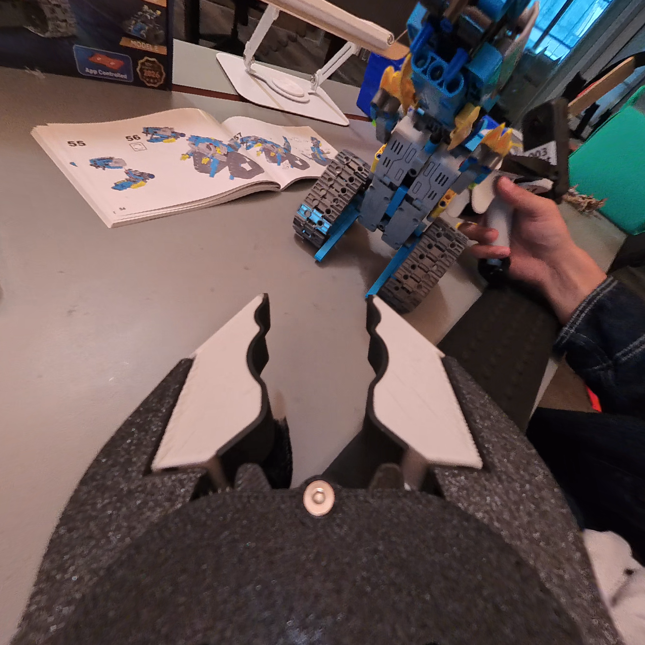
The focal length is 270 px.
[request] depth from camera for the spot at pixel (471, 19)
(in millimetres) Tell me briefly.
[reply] 87 mm or so.
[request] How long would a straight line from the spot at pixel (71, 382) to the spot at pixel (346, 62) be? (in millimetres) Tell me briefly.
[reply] Looks like 4703 mm.
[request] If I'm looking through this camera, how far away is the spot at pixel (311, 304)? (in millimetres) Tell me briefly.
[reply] Its depth is about 254 mm.
